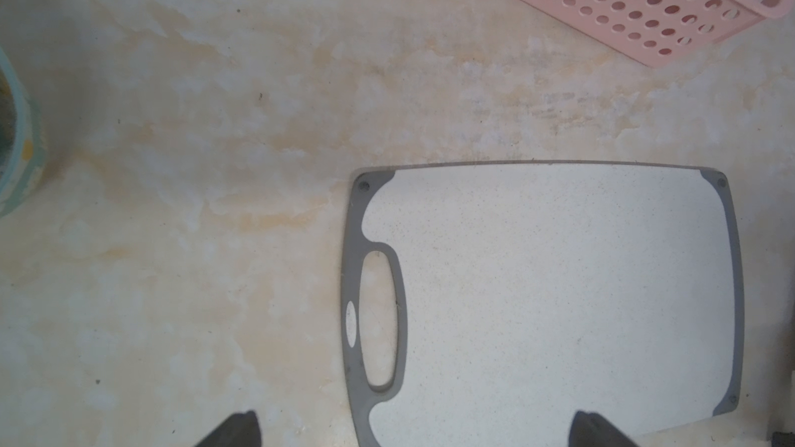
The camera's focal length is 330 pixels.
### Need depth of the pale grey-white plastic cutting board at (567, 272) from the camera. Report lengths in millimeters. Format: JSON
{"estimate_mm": 262}

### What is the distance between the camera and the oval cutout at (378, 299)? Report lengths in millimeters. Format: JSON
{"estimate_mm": 233}

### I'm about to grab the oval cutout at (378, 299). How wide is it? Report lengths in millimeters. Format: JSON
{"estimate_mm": 26}

